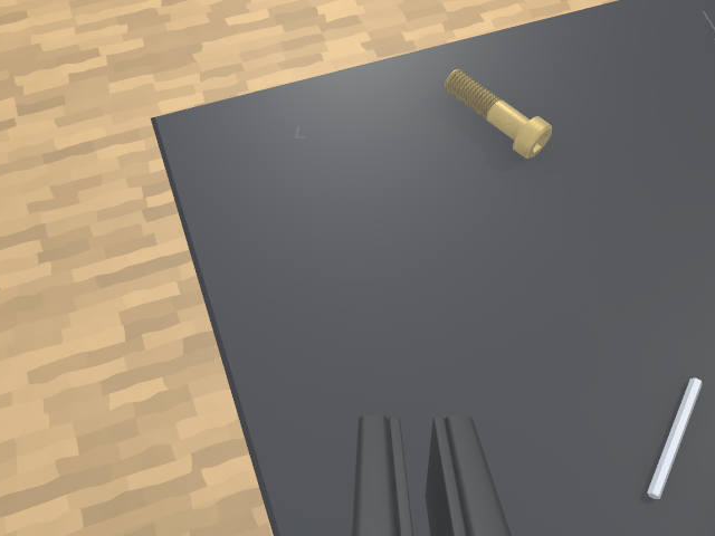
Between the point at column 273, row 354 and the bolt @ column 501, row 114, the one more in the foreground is the point at column 273, row 354.
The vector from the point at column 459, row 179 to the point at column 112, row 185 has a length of 92.8 centimetres.
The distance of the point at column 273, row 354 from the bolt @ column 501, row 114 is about 12.9 centimetres.
